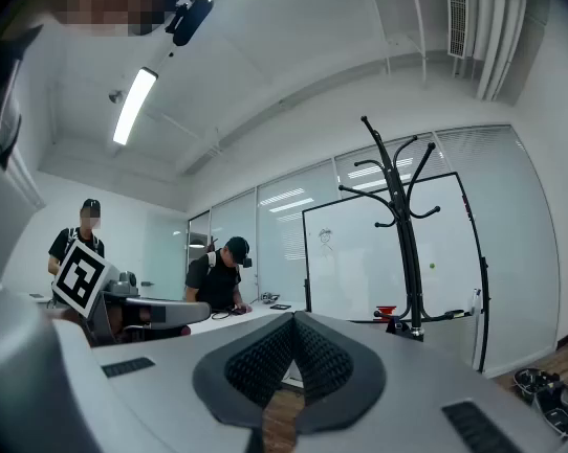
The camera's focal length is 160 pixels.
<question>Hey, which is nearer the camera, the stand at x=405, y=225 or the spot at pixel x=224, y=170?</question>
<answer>the stand at x=405, y=225</answer>
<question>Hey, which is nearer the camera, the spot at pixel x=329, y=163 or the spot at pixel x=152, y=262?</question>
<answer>the spot at pixel x=329, y=163</answer>
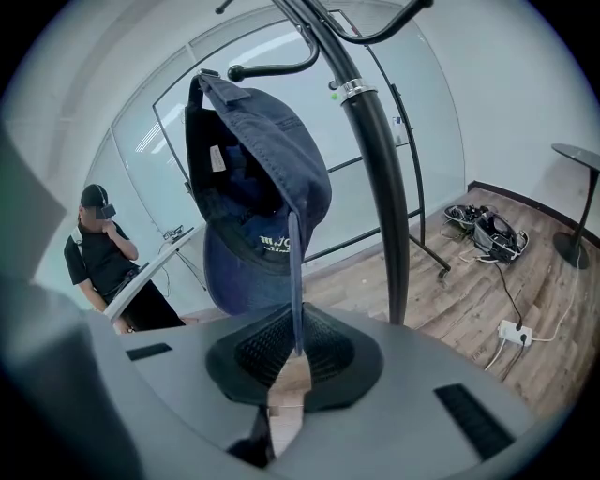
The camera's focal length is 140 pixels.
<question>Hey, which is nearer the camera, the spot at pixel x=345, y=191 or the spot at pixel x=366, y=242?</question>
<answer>the spot at pixel x=345, y=191</answer>
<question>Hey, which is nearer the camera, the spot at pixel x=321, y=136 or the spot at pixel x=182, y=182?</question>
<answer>the spot at pixel x=321, y=136</answer>
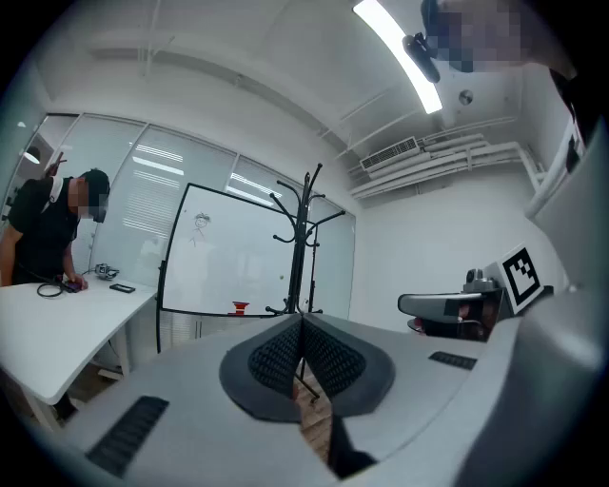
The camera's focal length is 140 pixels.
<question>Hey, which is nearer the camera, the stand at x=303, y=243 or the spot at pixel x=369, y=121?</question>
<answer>the stand at x=303, y=243</answer>
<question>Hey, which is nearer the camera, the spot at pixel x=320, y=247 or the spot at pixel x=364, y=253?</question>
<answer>the spot at pixel x=320, y=247</answer>
